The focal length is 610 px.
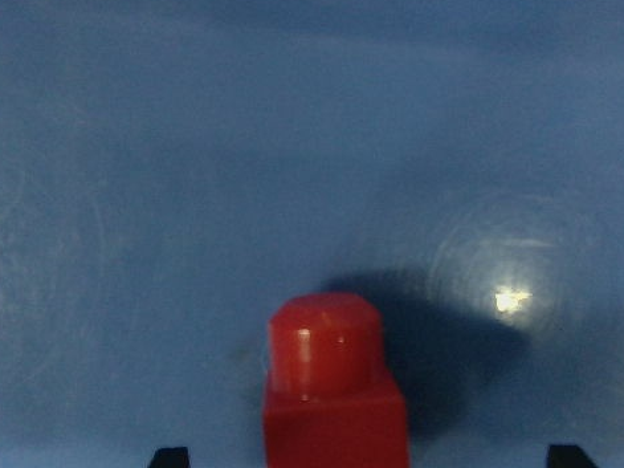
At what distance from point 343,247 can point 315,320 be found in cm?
2.7

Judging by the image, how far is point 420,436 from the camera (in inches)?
6.50

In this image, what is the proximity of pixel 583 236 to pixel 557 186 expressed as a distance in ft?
0.05

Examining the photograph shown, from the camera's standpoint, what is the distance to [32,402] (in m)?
0.16

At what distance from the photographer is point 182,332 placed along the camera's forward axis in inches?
6.30

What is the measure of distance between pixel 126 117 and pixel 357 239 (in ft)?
0.21

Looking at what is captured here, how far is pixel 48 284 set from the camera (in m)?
0.16

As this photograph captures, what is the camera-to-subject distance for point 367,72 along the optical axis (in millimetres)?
154

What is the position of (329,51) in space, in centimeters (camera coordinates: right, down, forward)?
(0.4, -4.6, 15.3)

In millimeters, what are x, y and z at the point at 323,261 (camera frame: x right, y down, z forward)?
(3, 7, 159)

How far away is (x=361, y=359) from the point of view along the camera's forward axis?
136 mm

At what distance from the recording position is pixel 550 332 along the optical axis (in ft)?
0.53

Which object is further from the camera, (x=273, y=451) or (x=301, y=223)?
(x=301, y=223)

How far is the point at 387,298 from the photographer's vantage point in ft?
0.53

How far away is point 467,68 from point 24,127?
0.365ft

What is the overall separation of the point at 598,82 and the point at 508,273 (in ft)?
0.18

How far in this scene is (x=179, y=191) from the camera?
15.6 cm

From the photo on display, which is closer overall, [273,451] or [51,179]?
[273,451]

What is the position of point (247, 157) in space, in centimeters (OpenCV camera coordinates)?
(-1.6, -1.9, 15.5)

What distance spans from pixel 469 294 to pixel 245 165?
6.8 centimetres

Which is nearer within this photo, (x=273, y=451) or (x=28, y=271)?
(x=273, y=451)
